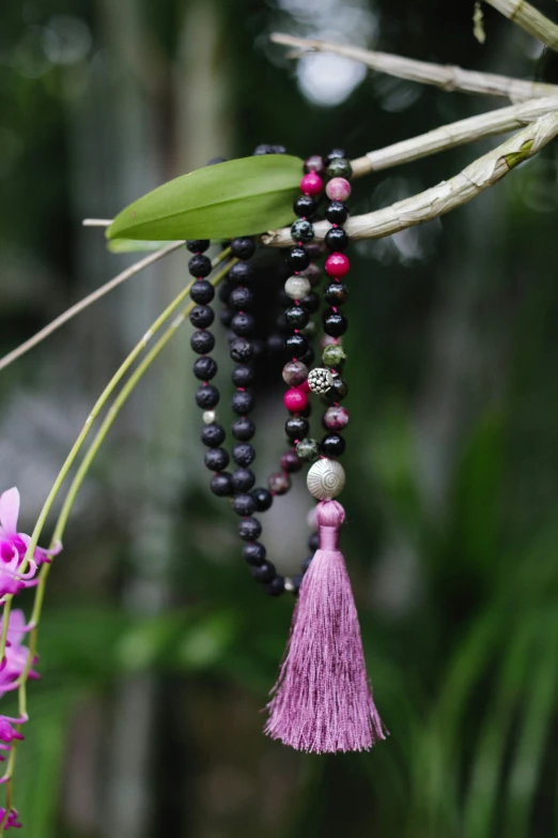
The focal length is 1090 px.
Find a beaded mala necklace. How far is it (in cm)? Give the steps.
Location: (325, 583)
Edge pixels: (269, 147), (321, 750)
Span in the image = √((321 - 269)² + (750 - 147)²) = 605 px
Real span ≈ 20.8 cm
Depth = focal length · real span / span in the image = 1090 · 20.8 / 605 = 37.5 cm
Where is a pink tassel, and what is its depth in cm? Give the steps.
Location: (325, 659)
Edge pixels: (323, 751), (327, 501)
Span in the image = √((327 - 323)² + (751 - 501)²) = 250 px
Real span ≈ 8.6 cm
Depth = focal length · real span / span in the image = 1090 · 8.6 / 250 = 37.5 cm
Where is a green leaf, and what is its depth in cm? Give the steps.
Location: (216, 201)
Edge pixels: (107, 231), (299, 180)
Span in the image = √((299 - 107)² + (231 - 180)²) = 199 px
Real span ≈ 6.6 cm
Depth = focal length · real span / span in the image = 1090 · 6.6 / 199 = 36.2 cm
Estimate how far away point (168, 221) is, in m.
0.360
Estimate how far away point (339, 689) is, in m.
0.373
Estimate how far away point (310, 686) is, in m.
0.372
